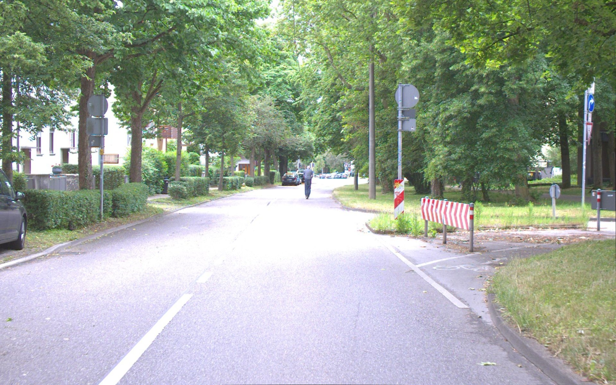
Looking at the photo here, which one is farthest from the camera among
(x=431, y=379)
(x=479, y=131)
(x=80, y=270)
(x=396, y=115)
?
(x=396, y=115)

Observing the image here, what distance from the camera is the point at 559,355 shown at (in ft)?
28.6

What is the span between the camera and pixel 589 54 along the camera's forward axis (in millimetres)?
20105

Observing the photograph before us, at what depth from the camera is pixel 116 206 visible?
96.5 ft

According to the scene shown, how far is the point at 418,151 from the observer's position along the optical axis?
181ft

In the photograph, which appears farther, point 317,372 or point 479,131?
point 479,131

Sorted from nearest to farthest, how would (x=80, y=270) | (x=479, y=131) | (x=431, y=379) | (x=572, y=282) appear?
(x=431, y=379) < (x=572, y=282) < (x=80, y=270) < (x=479, y=131)

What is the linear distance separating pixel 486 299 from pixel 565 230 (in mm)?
14975

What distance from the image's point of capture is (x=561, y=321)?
988 centimetres

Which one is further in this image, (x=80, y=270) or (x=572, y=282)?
(x=80, y=270)

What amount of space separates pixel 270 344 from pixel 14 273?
7.97 metres

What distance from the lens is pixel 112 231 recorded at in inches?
1045

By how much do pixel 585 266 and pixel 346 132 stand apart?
6482cm

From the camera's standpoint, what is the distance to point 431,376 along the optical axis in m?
8.28

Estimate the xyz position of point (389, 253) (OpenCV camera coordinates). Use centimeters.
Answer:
(158, 121, 2068)

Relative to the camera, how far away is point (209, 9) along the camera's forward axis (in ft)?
90.2

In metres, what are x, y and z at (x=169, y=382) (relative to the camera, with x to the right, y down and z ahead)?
(-0.99, 1.40, 7.97)

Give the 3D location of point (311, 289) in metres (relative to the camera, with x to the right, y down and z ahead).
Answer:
(0.07, 1.31, 14.38)

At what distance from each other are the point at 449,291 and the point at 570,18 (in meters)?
9.56

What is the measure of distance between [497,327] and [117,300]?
4.51 m

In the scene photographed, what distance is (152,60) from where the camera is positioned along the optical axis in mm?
36269

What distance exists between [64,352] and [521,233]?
18.8 m

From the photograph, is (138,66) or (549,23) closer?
(549,23)
